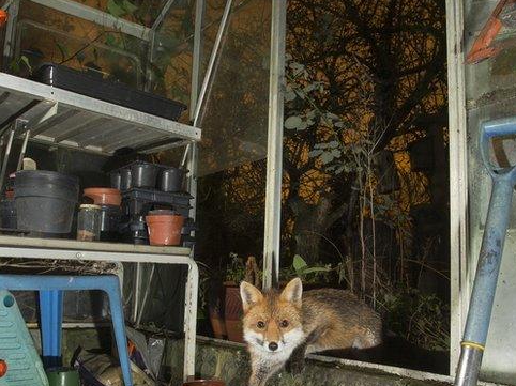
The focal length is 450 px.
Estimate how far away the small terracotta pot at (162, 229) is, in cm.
296.3
